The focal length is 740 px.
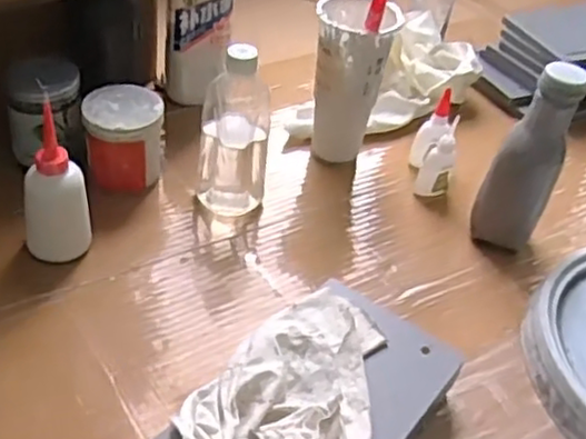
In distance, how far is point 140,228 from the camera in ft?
2.508

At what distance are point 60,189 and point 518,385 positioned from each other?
0.445 metres

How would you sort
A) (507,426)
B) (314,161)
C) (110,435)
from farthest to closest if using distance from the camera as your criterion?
(314,161) → (507,426) → (110,435)

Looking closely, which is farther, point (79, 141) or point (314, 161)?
point (314, 161)

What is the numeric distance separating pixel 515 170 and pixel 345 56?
206 mm

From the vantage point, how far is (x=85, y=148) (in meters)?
0.777

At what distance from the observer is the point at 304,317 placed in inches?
24.72

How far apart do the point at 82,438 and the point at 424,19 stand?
729mm

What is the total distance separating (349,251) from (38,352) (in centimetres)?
42.5

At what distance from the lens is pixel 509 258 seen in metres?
0.837

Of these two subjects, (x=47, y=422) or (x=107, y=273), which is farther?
(x=107, y=273)

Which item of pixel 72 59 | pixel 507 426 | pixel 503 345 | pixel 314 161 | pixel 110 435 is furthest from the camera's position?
pixel 314 161

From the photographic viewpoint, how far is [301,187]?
3.052 feet

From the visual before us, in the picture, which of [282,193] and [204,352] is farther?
[282,193]

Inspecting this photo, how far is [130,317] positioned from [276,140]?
32.8 centimetres

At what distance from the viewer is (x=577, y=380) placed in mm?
664

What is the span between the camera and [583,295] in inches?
30.07

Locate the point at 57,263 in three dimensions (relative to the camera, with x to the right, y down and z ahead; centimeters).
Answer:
(-23.2, 4.4, 71.2)

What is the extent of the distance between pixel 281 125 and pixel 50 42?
30.1cm

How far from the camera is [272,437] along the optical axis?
48.9 cm

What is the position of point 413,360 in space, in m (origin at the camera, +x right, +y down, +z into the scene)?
(0.094, 0.113, 0.621)

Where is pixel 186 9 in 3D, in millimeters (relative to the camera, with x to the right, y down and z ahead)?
(-127, -249, 863)

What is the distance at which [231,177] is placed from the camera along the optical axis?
0.759 metres
